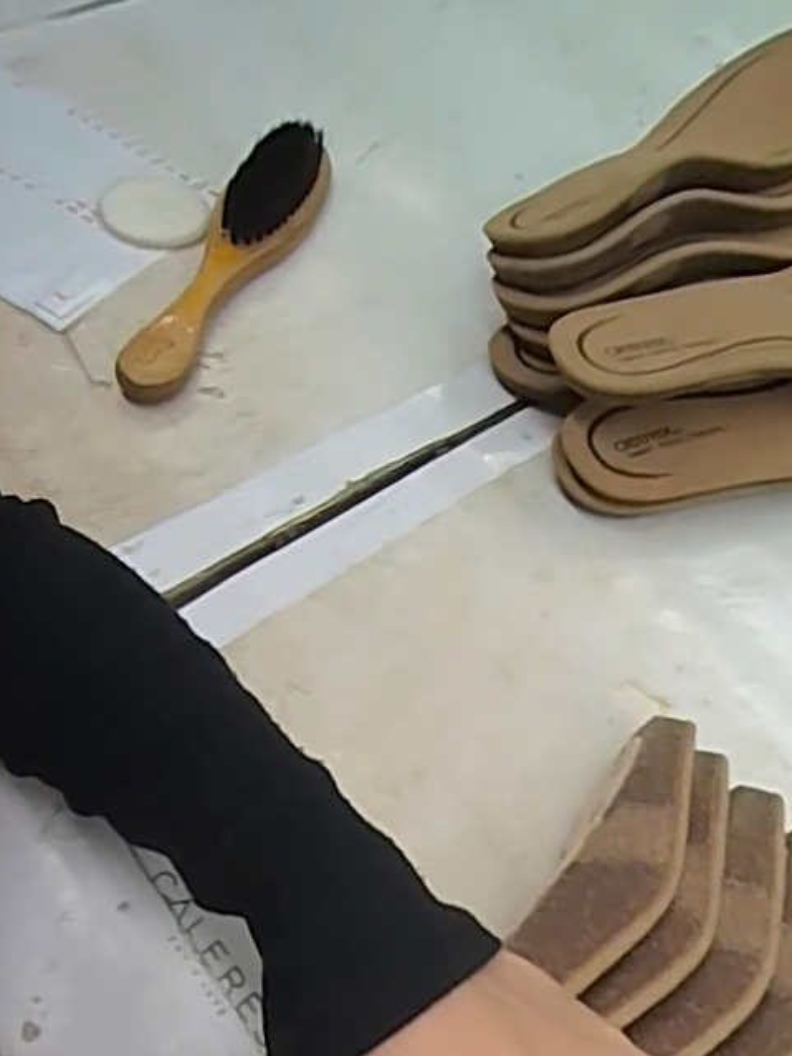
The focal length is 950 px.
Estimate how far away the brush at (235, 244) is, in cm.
52.0
